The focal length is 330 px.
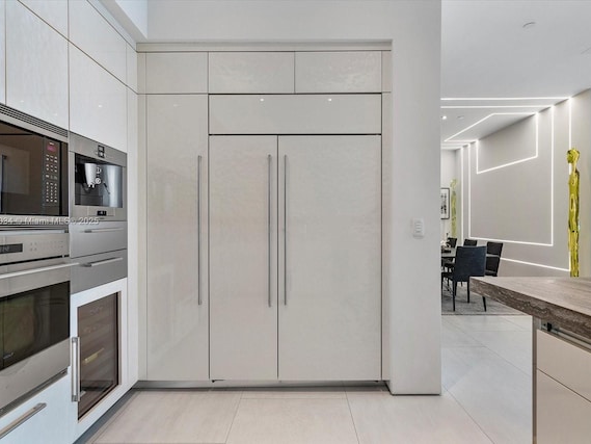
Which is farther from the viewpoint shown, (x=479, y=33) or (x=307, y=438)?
(x=479, y=33)

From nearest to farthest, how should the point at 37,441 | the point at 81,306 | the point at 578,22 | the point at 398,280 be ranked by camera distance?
the point at 37,441 → the point at 81,306 → the point at 398,280 → the point at 578,22

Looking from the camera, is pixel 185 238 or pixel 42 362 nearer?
pixel 42 362

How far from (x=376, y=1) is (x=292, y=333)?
2410 millimetres

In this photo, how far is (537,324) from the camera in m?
1.29

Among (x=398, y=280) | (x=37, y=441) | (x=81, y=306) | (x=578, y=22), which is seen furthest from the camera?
(x=578, y=22)

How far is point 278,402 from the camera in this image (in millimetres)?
2239

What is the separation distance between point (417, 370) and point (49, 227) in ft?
7.81

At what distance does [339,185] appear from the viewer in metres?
2.35

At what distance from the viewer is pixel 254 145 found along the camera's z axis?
2354 millimetres

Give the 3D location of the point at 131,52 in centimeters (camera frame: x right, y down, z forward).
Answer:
(-113, -117, 228)

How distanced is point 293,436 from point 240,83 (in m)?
2.31

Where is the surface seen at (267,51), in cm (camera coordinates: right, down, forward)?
(-20, -122, 235)

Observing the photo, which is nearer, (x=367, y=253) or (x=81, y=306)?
(x=81, y=306)

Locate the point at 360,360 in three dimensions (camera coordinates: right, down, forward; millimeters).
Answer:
(471, 992, 2354)

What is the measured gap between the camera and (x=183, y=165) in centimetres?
236

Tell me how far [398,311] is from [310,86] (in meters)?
1.71

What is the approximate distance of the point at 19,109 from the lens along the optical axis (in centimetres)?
137

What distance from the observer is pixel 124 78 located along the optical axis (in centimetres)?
219

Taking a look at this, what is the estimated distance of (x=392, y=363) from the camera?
2311mm

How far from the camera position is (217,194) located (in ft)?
7.71

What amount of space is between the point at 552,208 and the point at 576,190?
2.39ft

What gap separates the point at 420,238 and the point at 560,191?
14.7 ft
